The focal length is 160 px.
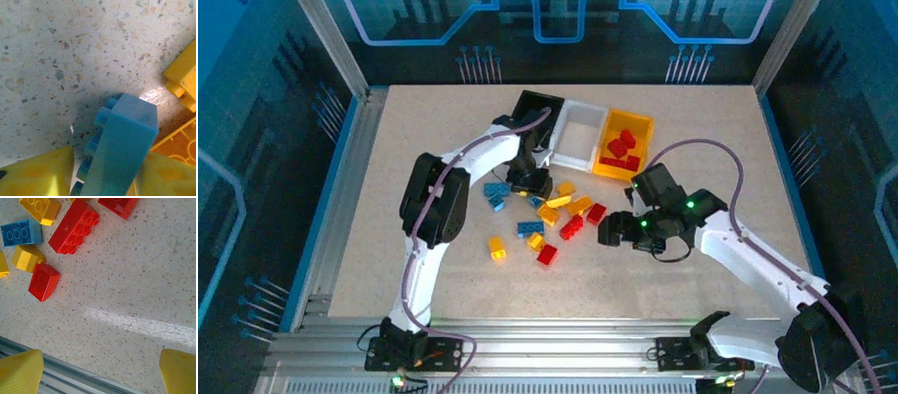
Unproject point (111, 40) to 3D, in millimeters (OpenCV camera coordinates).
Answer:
(6, -27, 76)

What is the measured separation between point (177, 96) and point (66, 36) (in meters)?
0.063

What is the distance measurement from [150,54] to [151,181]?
5.9 centimetres

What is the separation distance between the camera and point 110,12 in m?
0.070

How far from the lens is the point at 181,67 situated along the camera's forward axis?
0.257ft

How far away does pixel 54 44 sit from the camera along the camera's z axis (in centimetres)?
7.2

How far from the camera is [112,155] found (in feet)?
0.240

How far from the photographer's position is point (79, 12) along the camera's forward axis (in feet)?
0.225

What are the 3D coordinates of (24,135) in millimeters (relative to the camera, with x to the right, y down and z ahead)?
(-41, 21, 89)

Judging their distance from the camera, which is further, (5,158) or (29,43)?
(5,158)

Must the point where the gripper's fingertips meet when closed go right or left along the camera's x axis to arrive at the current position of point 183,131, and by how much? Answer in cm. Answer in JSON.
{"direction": "right", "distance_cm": 4.8}

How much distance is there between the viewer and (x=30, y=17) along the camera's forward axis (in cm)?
6.6

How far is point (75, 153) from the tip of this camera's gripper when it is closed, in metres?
0.018

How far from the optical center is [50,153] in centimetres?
8.0

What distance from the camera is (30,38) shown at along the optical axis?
6.9cm

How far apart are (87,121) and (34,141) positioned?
0.106ft

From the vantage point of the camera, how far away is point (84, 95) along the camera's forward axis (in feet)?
0.279

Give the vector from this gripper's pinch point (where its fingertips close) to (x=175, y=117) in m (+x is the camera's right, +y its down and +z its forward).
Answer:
(0.047, -0.022, 0.008)

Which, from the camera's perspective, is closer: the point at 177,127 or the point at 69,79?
the point at 69,79

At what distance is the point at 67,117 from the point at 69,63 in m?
0.031

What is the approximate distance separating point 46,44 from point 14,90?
0.091 feet

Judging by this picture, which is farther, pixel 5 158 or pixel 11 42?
pixel 5 158

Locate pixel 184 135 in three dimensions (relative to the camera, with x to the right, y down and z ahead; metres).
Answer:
(0.050, 0.022, 0.091)

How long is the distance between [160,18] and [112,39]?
0.025 m
